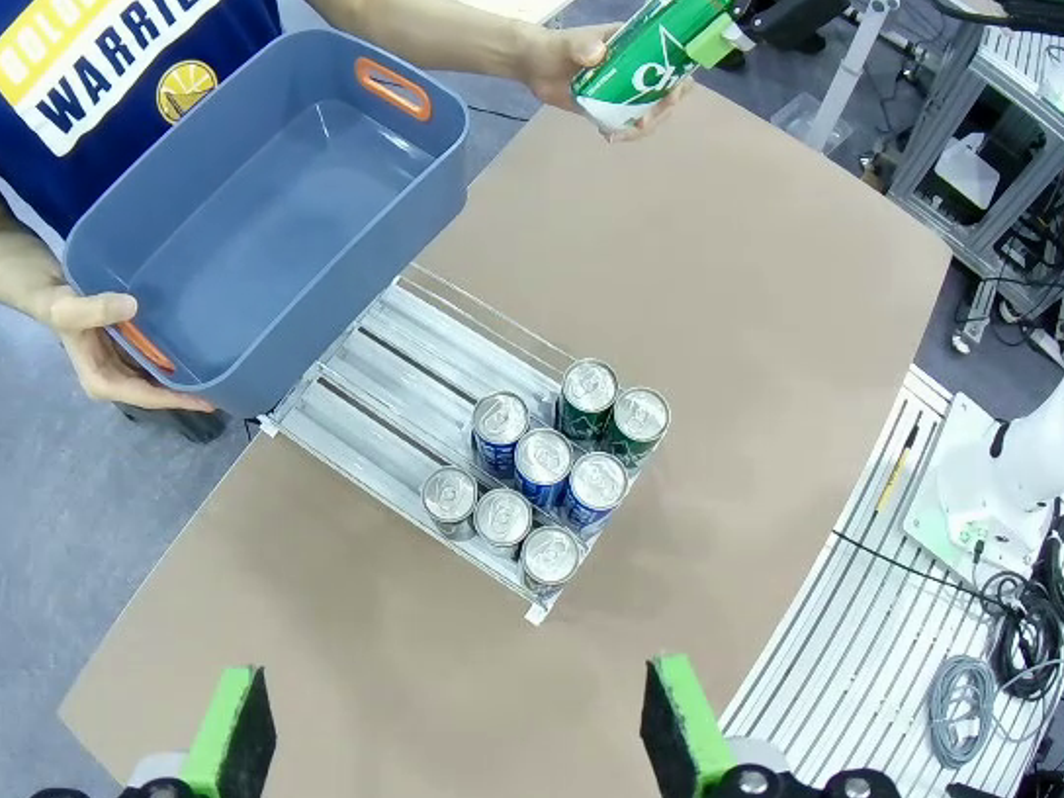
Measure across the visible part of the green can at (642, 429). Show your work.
Real size ≈ 4.9 cm
Edges: (613, 415), (662, 439)
Apparent size = √((662 - 613)² + (439 - 415)²) = 55 px
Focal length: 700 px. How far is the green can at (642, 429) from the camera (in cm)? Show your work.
Depth = focal length · real size / apparent size = 700 · 4.9 / 55 = 62.4 cm
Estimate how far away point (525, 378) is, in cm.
77.8
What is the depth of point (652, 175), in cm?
84.6
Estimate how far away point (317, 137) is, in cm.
57.5
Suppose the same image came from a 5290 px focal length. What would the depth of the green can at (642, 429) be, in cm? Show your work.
Depth = focal length · real size / apparent size = 5290 · 4.9 / 55 = 471.3 cm
